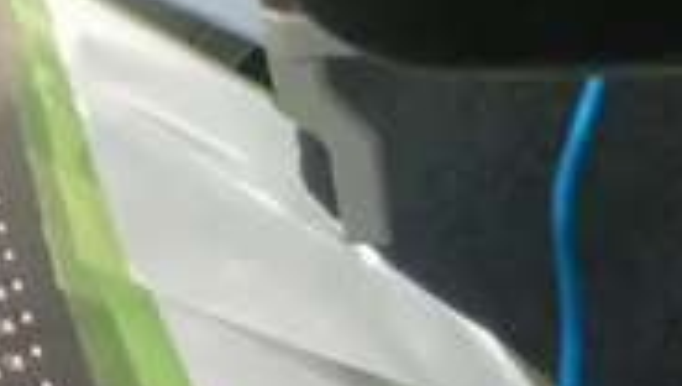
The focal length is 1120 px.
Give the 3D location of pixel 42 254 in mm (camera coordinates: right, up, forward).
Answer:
(-124, -25, 504)

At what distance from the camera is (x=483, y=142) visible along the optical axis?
882 mm

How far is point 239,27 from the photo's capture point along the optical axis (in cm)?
100.6

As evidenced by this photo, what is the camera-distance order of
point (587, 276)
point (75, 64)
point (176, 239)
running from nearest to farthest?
point (176, 239) → point (75, 64) → point (587, 276)

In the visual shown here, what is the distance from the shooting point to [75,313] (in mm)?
479

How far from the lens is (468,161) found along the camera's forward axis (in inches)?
34.82

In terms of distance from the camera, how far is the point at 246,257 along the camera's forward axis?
0.671m

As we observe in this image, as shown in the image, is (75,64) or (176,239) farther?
(75,64)

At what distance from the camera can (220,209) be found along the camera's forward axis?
71.5 centimetres

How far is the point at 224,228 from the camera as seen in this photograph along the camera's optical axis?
27.22 inches

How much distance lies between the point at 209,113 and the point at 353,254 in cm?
15.0

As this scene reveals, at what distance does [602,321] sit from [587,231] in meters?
0.069

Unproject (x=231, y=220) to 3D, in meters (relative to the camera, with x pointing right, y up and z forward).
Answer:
(-0.066, -0.017, 0.708)

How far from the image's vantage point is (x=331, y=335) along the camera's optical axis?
0.649 meters

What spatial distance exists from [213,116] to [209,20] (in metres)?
0.158

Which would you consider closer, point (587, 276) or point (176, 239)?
point (176, 239)

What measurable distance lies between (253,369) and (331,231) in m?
0.332

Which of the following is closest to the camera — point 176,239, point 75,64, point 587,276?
point 176,239

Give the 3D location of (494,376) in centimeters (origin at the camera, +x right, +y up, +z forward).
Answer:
(10.9, -13.1, 79.9)

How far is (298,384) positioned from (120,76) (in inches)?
11.94

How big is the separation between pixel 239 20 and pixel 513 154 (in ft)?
0.961

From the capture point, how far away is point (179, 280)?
57.5 centimetres
